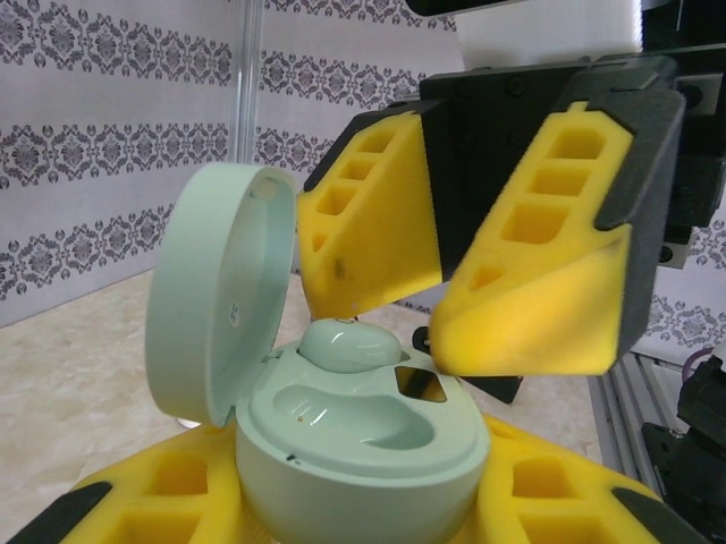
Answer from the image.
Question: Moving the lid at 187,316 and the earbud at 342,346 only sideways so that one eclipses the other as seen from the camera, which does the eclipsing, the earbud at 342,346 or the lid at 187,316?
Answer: the lid

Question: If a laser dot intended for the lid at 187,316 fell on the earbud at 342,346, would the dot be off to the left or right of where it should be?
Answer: right

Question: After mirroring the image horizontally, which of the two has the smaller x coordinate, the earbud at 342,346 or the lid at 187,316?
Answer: the earbud

